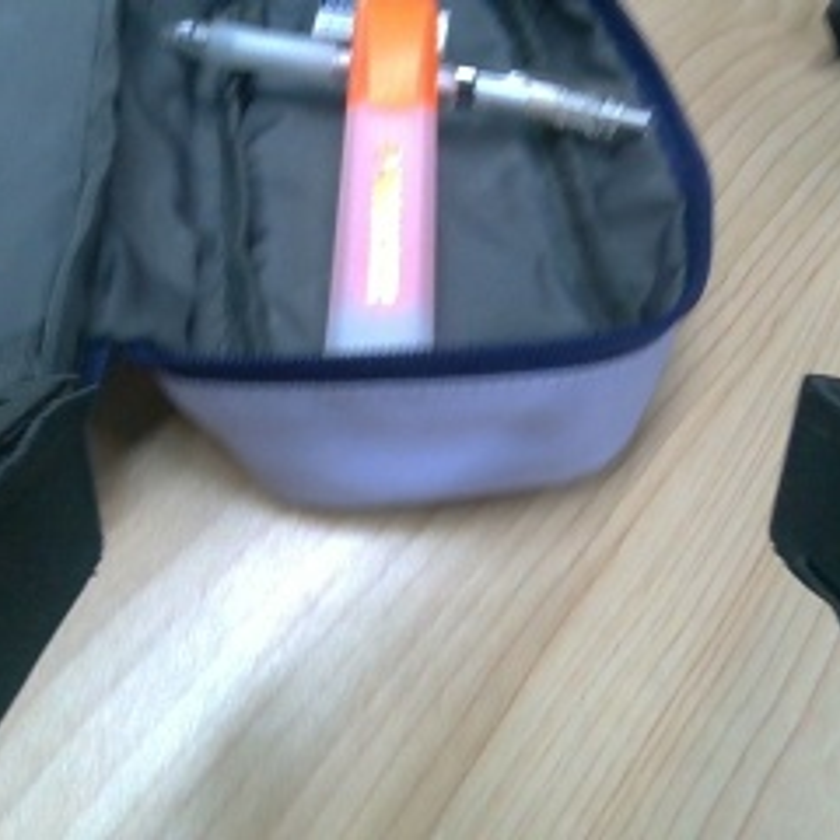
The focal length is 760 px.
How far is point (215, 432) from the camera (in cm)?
16.3
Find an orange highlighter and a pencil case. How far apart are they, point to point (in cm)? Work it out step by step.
Orange highlighter: at (379, 306), depth ≈ 17.5 cm
Pencil case: at (40, 204), depth ≈ 17.2 cm
Gap across the image ≈ 8.1 cm
Depth gap = 17.5 - 17.2 = 0.3 cm
Total distance = √(gap across the image² + depth gap²) = √(8.1² + 0.3²) = 8.1 cm
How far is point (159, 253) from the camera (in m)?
0.190
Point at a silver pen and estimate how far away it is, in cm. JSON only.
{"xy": [243, 47], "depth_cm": 22.2}
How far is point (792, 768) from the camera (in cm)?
15.1
